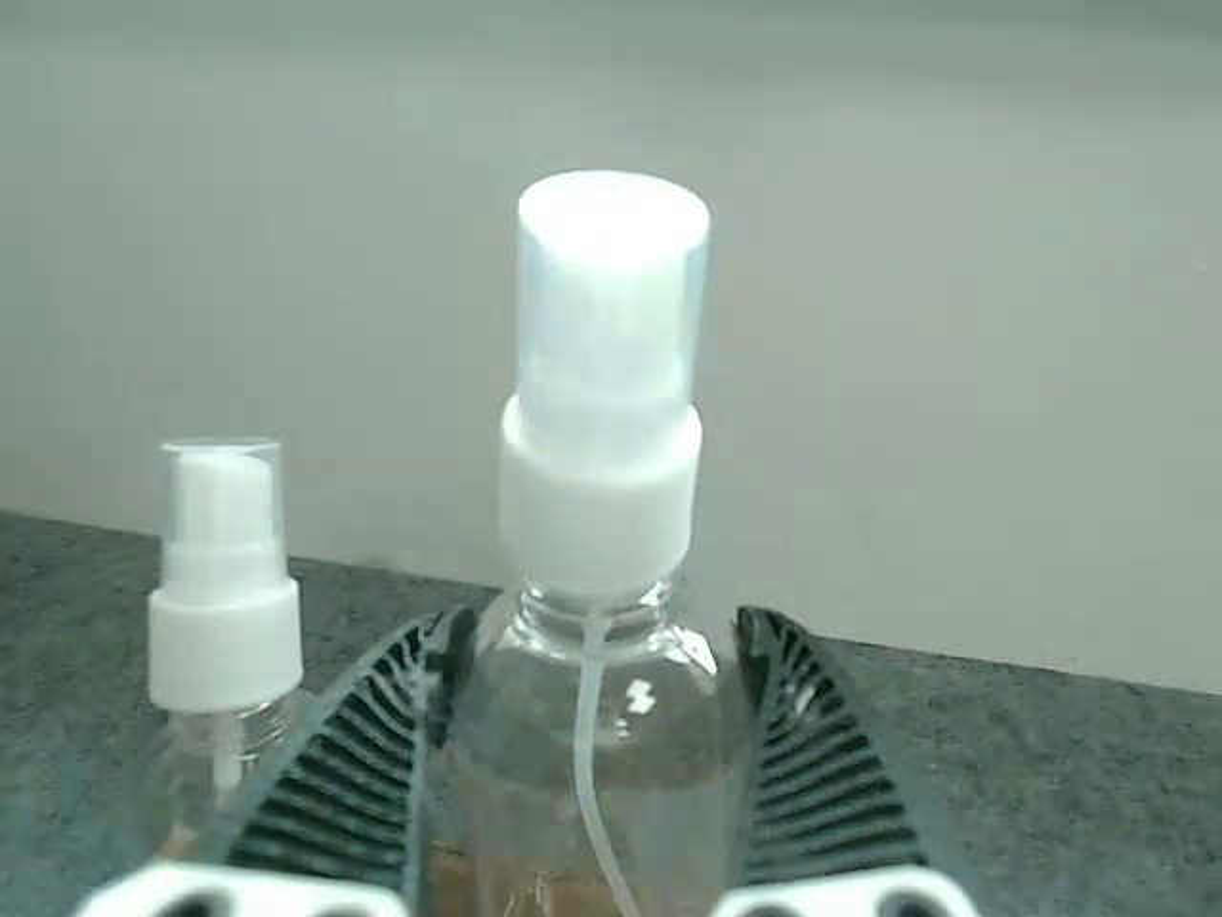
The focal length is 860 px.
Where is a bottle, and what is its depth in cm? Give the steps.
Location: (226, 606)
Edges: (148, 644), (301, 653)
Size in the image = √((301 − 148)² + (653 − 644)²) = 153 px
Actual size ≈ 2.5 cm
Distance = focal length × actual size ÷ size in the image = 860 × 2.5 ÷ 153 = 14.1 cm
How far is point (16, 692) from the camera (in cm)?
29.5
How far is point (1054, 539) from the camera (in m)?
0.31
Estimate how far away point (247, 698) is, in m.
0.14
